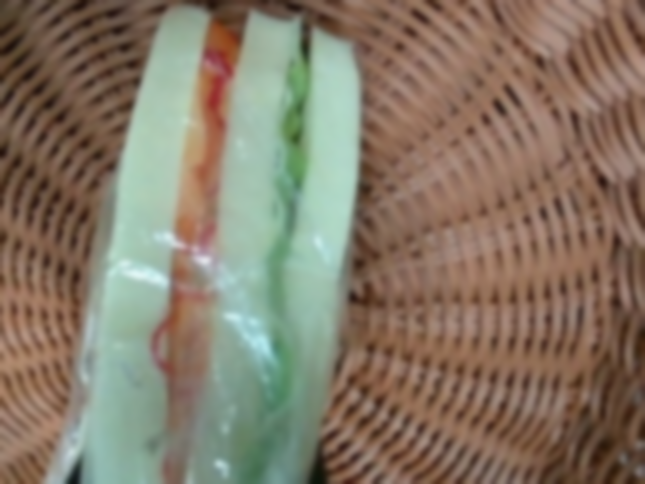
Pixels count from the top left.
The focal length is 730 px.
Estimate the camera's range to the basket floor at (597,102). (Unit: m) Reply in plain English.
Judging by eye, the basket floor at (597,102) is 0.179 m from the camera.
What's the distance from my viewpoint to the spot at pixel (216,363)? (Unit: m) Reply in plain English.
The camera is separated from the spot at pixel (216,363) by 0.136 m.
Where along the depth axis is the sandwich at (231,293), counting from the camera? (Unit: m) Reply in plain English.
The camera sees the sandwich at (231,293) at a depth of 0.141 m.
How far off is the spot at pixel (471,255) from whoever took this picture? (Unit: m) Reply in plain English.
The depth at the spot at pixel (471,255) is 0.201 m.
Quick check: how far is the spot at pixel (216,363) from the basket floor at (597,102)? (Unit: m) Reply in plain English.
The distance from the spot at pixel (216,363) to the basket floor at (597,102) is 0.113 m.
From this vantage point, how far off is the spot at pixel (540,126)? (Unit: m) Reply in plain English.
The spot at pixel (540,126) is at a depth of 0.189 m.
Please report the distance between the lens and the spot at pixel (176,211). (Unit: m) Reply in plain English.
Seen from the camera, the spot at pixel (176,211) lies at a depth of 0.145 m.
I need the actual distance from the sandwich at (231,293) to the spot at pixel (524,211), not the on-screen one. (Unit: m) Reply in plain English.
In the real scene, the sandwich at (231,293) and the spot at pixel (524,211) are separated by 0.092 m, point to point.
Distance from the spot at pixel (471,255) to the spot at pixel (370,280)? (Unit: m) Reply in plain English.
The real-world distance between the spot at pixel (370,280) and the spot at pixel (471,255) is approximately 0.029 m.
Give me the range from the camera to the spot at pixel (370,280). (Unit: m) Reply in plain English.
From the lens, the spot at pixel (370,280) is about 0.206 m away.
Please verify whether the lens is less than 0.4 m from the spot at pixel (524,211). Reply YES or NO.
YES
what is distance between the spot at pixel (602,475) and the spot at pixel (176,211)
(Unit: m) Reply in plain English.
Straight-line distance, the spot at pixel (602,475) to the spot at pixel (176,211): 0.141 m.
